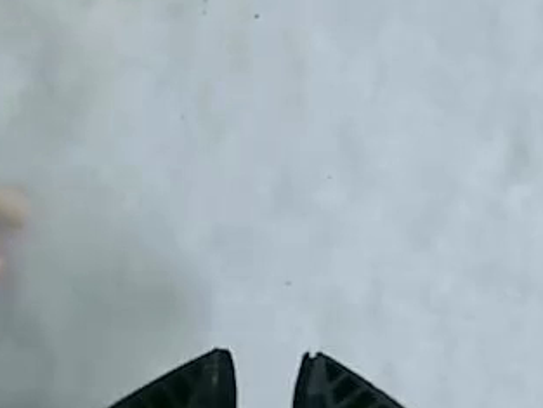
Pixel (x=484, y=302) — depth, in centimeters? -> Roughly 16.7 centimeters.
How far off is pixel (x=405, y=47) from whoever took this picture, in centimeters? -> Roughly 17.6 centimeters.
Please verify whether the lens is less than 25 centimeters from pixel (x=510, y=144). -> Yes.
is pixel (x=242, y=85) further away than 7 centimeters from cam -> Yes.
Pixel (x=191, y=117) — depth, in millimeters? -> Roughly 155 millimeters.
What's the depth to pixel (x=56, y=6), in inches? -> Roughly 5.9 inches.
